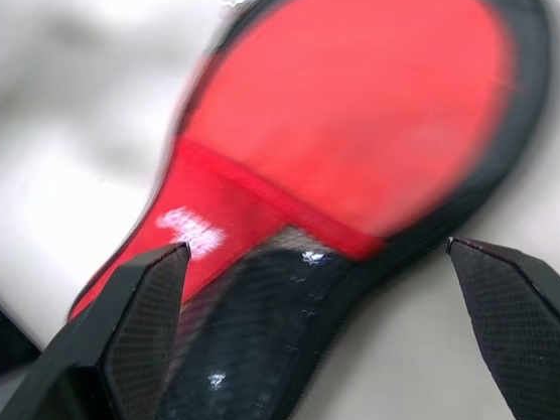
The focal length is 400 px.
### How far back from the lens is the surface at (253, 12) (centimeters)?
About 23.3cm.

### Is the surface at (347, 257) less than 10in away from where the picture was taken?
Yep.

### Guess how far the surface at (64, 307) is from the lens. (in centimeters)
About 21.7cm.

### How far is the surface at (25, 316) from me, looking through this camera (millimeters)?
About 225mm.

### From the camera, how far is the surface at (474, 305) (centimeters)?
About 9.2cm.

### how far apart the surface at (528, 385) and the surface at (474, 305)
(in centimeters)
About 2.3cm.

